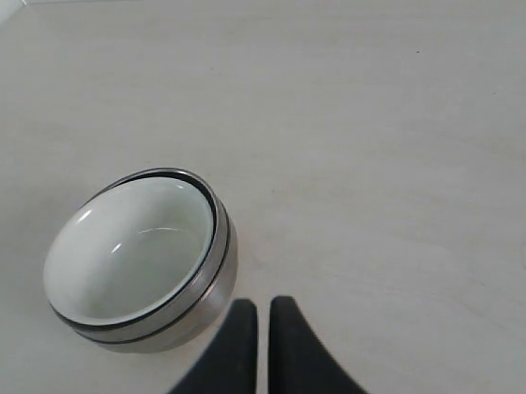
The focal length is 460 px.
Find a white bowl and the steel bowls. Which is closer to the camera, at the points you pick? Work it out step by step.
White bowl: pixel (124, 256), depth ≈ 37.3 cm
Steel bowls: pixel (213, 288), depth ≈ 32.0 cm
Comparison: 32.0 < 37.3
Closer: steel bowls
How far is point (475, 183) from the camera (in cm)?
37.4
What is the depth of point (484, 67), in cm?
44.8
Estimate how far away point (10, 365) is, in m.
0.399
